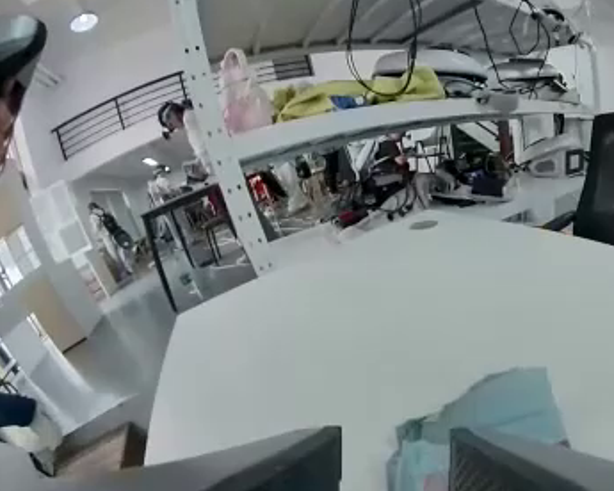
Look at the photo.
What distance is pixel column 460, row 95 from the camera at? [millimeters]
I'd say 777 mm.
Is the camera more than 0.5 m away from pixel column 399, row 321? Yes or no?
no
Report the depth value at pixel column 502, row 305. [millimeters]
I'd say 218 mm.
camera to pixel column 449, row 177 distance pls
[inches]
Somewhere near 40.1 in.
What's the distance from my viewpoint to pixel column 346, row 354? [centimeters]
I'd say 24.5 cm.
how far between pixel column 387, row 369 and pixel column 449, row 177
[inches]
Just about 41.0 in.
